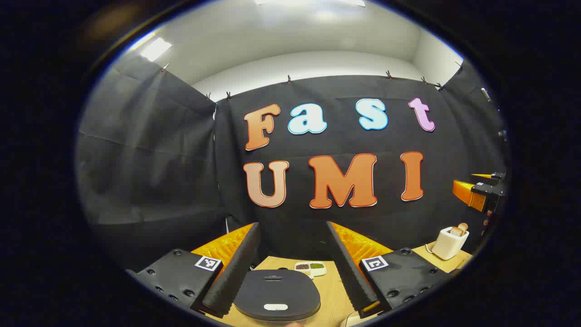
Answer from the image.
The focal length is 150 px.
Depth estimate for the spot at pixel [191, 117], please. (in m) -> I'd say 0.849 m.
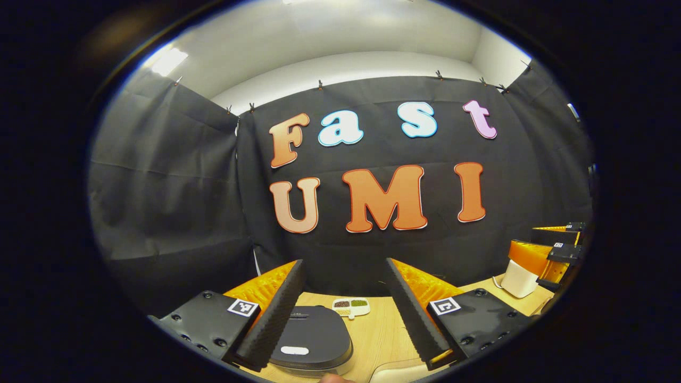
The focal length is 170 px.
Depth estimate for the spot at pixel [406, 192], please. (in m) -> I'd say 0.708 m.
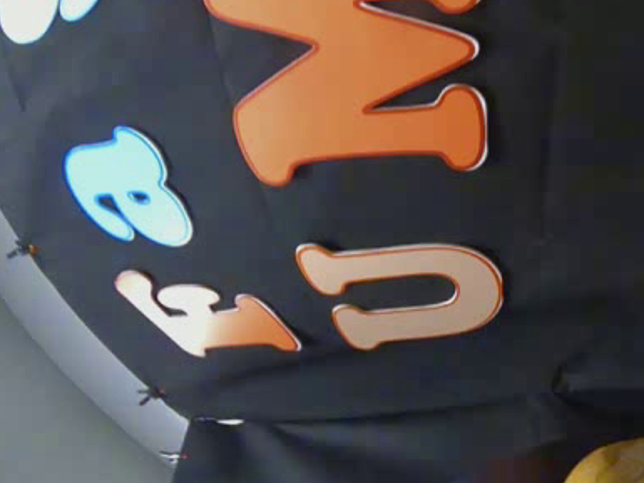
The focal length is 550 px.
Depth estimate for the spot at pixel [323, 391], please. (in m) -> I'd say 1.231 m.
